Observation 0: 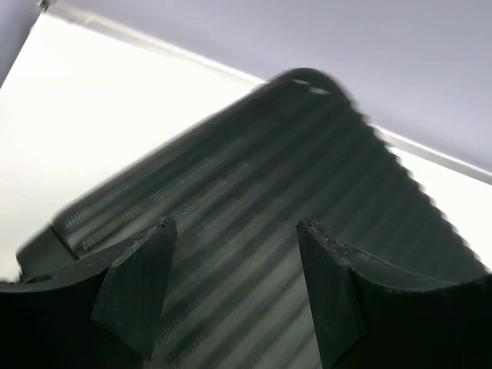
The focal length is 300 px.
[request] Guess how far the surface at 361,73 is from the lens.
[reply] The surface at 361,73 lies at roughly 0.468 m from the camera.
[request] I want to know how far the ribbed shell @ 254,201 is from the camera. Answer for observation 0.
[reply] The ribbed shell @ 254,201 is at a depth of 0.248 m.
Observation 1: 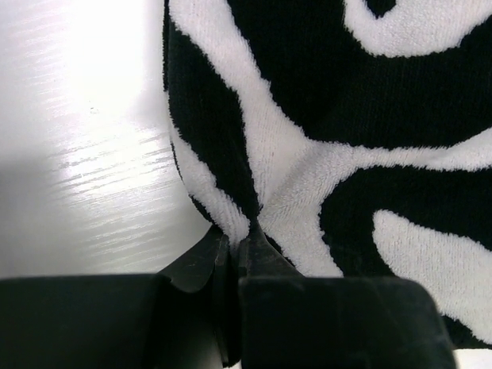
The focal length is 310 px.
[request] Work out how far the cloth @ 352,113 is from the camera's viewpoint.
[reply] The camera sees the cloth @ 352,113 at a depth of 0.139 m.
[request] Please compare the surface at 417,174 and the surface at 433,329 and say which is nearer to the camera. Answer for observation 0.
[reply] Of the surface at 417,174 and the surface at 433,329, the shallower in depth is the surface at 433,329.
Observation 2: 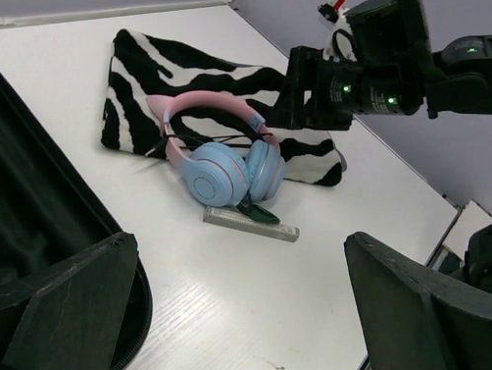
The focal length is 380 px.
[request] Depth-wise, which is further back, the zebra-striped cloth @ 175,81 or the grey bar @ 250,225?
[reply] From the camera's viewpoint, the farther of the zebra-striped cloth @ 175,81 and the grey bar @ 250,225 is the zebra-striped cloth.
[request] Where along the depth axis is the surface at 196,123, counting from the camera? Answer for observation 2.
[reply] From the look of it, the surface at 196,123 is 0.585 m from the camera.
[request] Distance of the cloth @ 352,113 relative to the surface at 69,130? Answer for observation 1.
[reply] In the real scene, the surface at 69,130 and the cloth @ 352,113 are separated by 0.127 m, point to point.
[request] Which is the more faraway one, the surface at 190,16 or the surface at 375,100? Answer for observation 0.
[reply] Of the two, the surface at 190,16 and the surface at 375,100, the farther is the surface at 375,100.
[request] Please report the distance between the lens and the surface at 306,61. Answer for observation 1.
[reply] From the look of it, the surface at 306,61 is 0.134 m from the camera.
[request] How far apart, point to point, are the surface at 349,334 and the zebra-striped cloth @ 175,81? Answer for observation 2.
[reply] Straight-line distance, the surface at 349,334 to the zebra-striped cloth @ 175,81: 0.459 m.
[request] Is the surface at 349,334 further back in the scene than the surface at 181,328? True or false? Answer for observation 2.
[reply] true
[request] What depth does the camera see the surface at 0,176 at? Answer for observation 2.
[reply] Relative to the camera, the surface at 0,176 sits at a depth of 0.376 m.
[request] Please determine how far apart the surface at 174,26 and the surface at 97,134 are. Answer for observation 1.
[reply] Taking depth into account, the surface at 174,26 and the surface at 97,134 are 0.060 m apart.
